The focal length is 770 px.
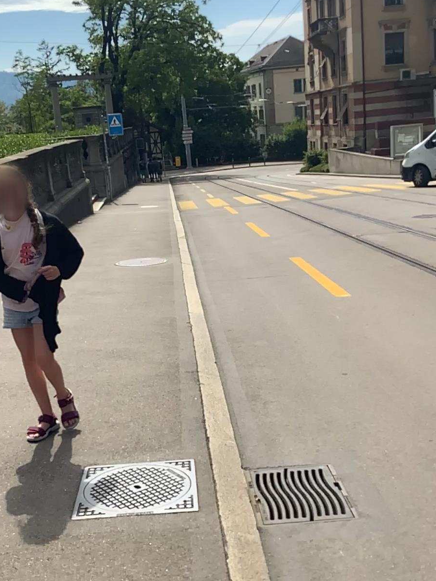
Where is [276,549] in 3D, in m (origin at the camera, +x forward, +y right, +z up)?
(2.88, 0.22, -0.97)

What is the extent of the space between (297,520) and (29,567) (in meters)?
1.07

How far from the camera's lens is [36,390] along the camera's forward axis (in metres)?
3.86

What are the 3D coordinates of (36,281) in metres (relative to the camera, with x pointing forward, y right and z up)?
(3.77, -0.89, 0.04)

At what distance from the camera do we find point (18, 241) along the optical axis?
3706 mm

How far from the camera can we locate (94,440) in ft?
13.0

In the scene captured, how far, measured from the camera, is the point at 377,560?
2.79m

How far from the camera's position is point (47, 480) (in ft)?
11.1

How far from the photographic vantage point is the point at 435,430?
157 inches

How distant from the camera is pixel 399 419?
4.13m

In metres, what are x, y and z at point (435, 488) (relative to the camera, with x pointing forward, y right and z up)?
(3.33, 0.93, -0.85)

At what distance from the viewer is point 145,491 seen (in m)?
3.27

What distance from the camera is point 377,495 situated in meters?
3.30
